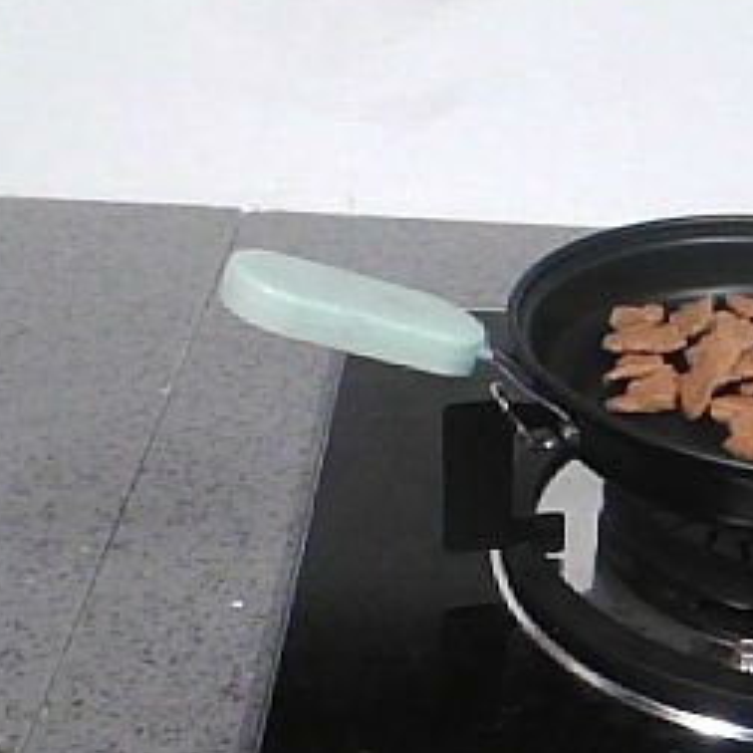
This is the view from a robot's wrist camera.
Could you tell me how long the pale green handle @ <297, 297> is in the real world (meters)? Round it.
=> It's 0.06 metres long.
